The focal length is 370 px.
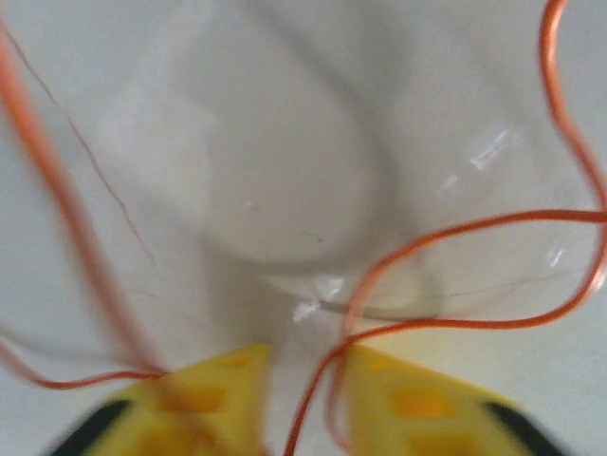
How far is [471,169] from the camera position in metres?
0.07

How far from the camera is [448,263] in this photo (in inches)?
3.08

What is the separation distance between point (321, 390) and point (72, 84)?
3.48 inches

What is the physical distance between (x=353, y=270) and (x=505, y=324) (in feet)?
0.13

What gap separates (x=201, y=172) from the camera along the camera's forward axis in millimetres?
72

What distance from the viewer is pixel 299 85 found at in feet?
0.21

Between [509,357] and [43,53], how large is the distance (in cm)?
11.6

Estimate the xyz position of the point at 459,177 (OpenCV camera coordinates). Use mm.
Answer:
(30, -9, 69)

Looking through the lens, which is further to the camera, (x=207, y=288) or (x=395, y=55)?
(x=207, y=288)

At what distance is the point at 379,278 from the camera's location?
0.266ft

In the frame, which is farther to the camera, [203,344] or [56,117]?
[203,344]

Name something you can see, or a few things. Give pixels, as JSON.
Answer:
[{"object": "table among loose orange cable", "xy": [446, 318]}]

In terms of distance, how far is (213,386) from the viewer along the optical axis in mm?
71

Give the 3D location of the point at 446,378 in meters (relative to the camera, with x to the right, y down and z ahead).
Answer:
(0.028, 0.029, 0.072)

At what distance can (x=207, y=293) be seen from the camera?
0.280 ft

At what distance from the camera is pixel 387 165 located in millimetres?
69
